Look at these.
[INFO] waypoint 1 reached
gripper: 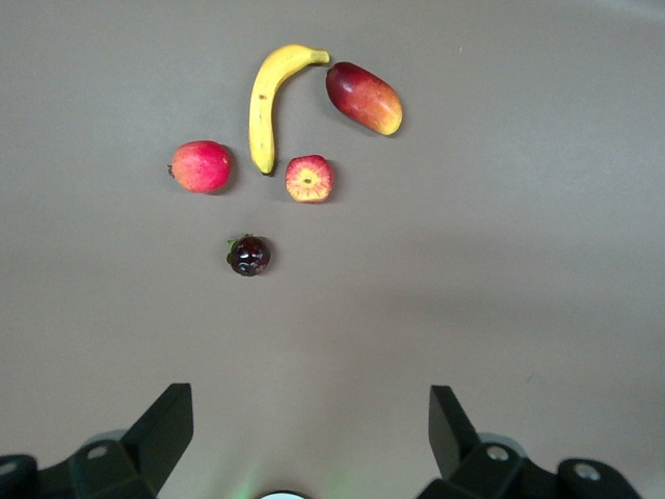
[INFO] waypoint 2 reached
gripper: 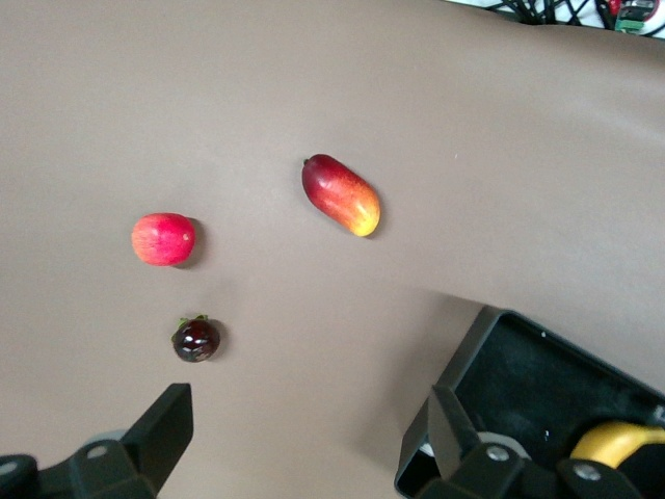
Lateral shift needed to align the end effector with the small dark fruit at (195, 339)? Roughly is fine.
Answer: left by 7 inches
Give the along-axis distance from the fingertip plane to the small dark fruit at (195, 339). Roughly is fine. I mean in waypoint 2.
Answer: 14 inches
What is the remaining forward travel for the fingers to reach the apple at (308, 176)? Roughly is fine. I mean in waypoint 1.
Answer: 16 inches
